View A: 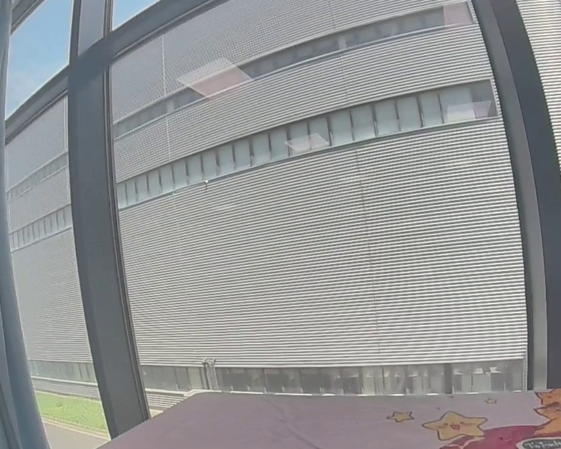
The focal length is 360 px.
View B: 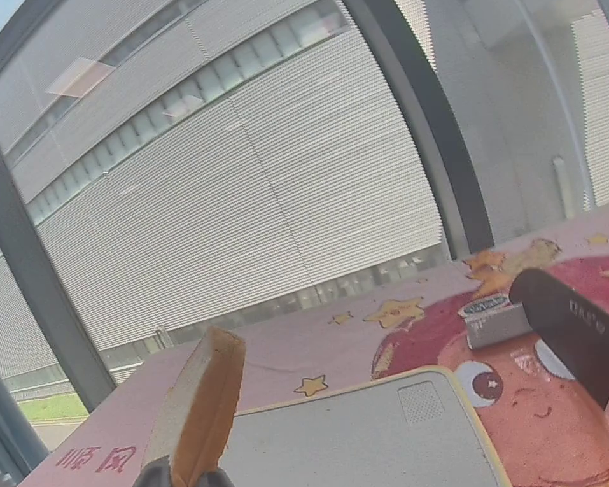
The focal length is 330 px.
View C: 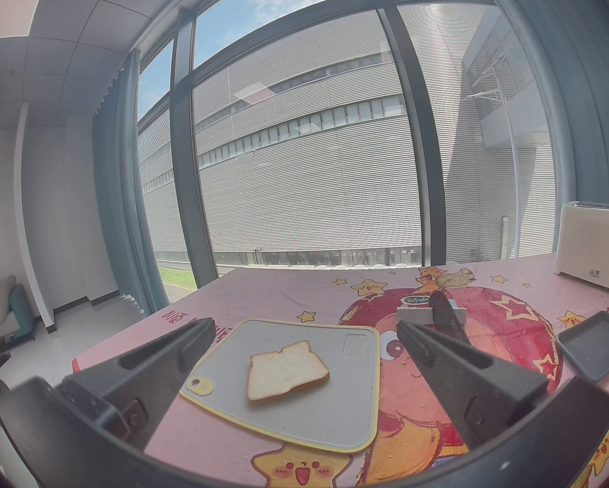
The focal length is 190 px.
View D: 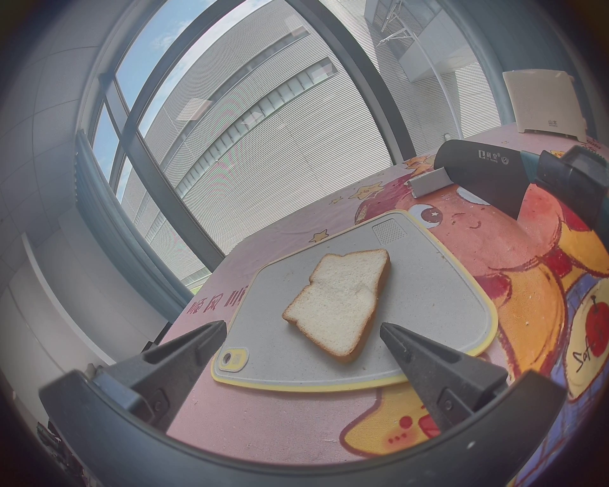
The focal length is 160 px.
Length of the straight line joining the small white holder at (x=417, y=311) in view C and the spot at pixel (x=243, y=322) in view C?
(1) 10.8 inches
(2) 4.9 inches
(1) 10.8 inches

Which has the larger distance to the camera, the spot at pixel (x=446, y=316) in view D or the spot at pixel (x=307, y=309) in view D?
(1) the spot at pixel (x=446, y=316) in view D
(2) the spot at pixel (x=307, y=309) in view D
(2) the spot at pixel (x=307, y=309) in view D

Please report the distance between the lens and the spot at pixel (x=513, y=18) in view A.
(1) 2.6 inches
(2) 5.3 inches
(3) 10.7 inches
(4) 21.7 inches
(4) 21.7 inches

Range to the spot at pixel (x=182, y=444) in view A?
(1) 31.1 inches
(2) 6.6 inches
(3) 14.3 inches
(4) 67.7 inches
(3) 14.3 inches

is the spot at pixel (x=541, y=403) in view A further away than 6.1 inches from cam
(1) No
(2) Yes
(2) Yes

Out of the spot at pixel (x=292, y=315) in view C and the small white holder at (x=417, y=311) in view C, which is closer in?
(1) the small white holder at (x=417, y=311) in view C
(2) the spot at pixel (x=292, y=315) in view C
(1) the small white holder at (x=417, y=311) in view C

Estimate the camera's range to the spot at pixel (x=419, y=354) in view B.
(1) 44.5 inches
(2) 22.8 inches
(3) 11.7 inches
(3) 11.7 inches

